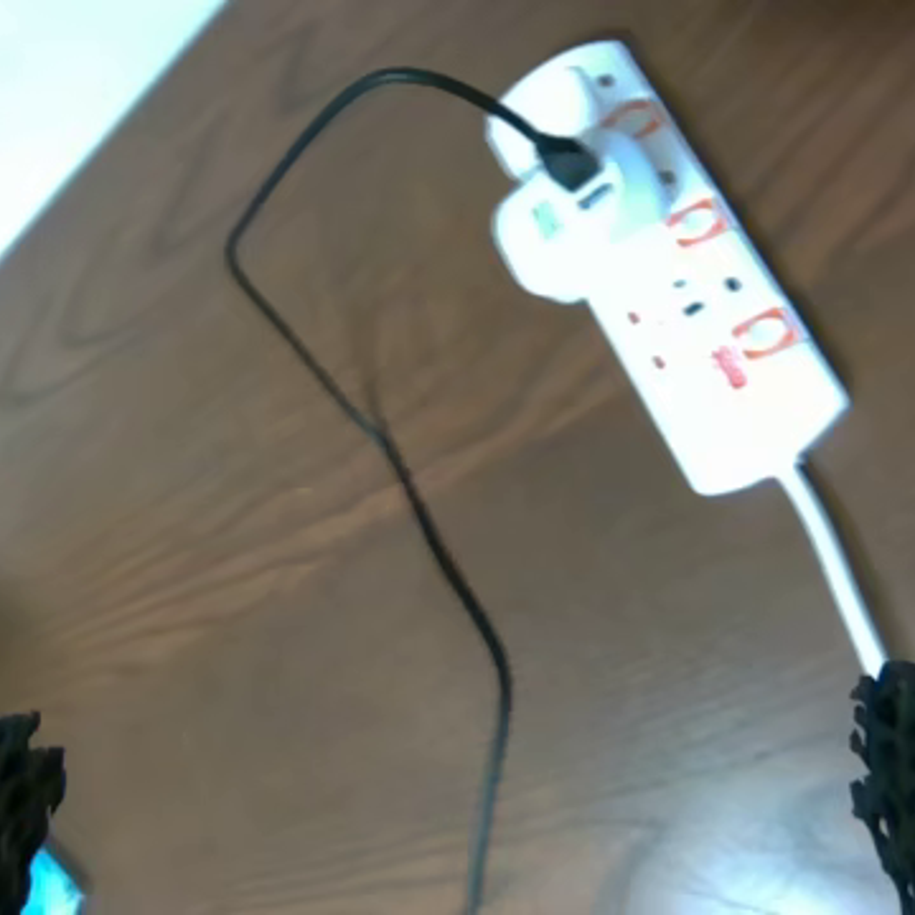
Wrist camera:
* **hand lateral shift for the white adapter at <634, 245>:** Right: 8.8 cm.
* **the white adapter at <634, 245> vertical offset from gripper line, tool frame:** Up: 0.8 cm.
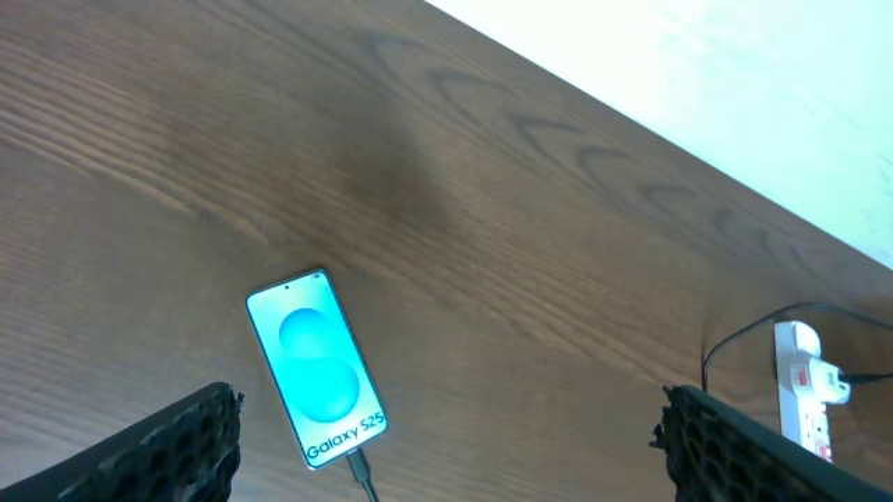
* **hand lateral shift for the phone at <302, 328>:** Left: 12.0 cm.
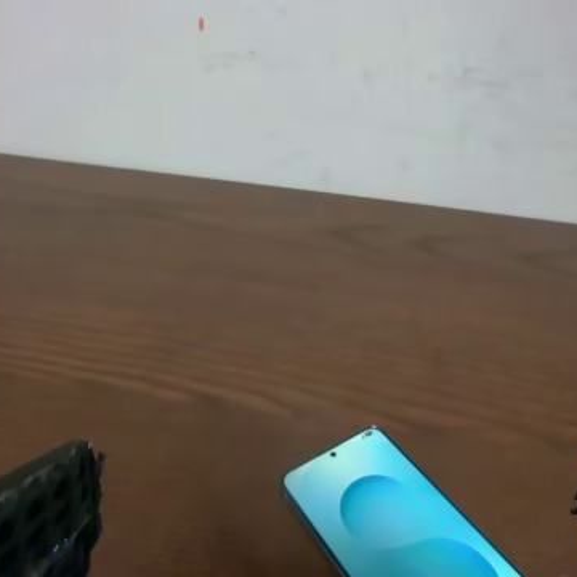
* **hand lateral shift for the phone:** Right: 2.4 cm.
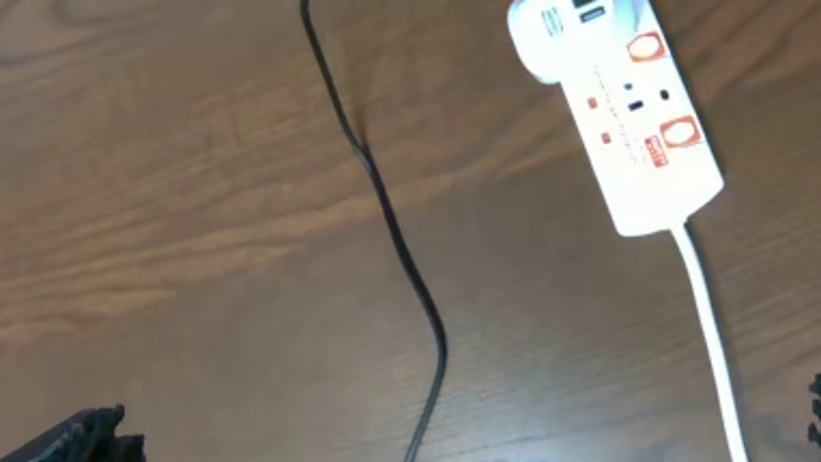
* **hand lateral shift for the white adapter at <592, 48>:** Right: 7.8 cm.
